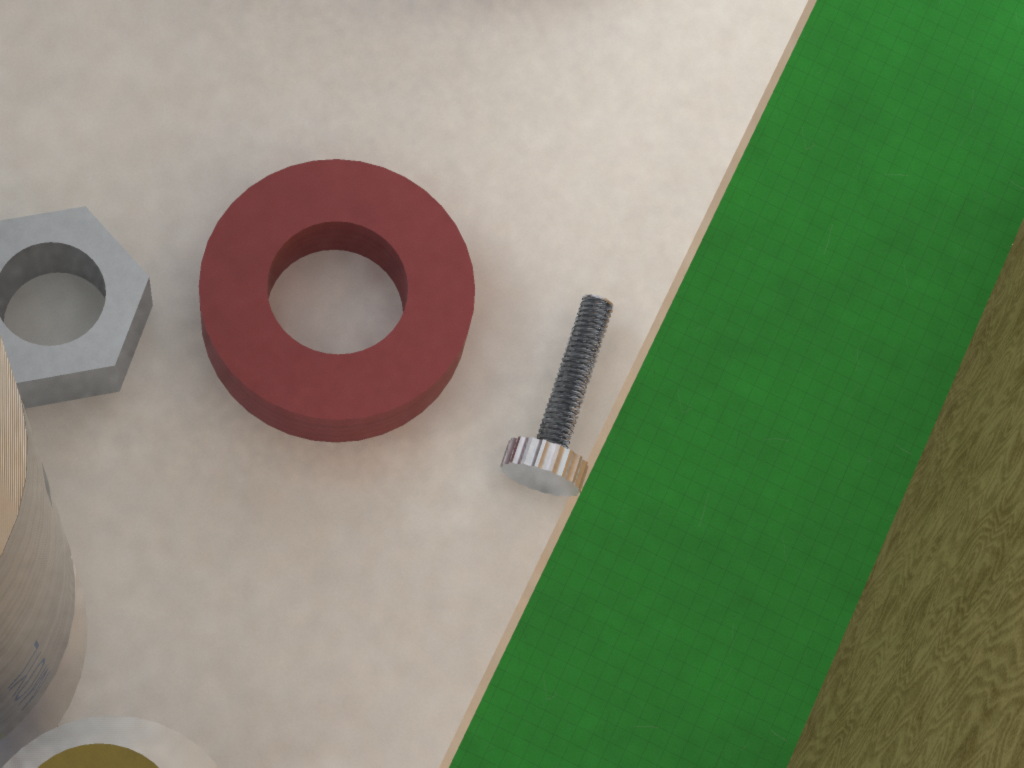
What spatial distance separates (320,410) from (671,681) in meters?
0.689

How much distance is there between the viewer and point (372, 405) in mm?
533

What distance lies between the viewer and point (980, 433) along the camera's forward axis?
1.092m

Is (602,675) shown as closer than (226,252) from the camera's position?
No

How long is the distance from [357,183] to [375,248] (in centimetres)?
1.6

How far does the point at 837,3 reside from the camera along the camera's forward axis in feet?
4.315

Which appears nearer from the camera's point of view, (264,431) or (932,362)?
(264,431)

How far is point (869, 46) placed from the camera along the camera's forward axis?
1.310 metres

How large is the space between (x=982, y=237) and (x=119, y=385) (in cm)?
81.9

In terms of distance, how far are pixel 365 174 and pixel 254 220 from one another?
0.092 feet

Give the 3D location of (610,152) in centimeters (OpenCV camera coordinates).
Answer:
(2.4, -5.6, 57.8)

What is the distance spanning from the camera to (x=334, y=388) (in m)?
0.534

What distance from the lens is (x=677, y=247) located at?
0.573m

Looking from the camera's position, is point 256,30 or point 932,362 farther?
point 932,362

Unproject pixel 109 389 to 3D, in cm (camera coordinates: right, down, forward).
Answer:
(-9.2, 0.1, 54.4)

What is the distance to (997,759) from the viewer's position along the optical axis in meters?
0.760

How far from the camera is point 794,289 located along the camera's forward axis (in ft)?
4.144

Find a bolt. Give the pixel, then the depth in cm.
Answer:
[550,446], 53.5 cm
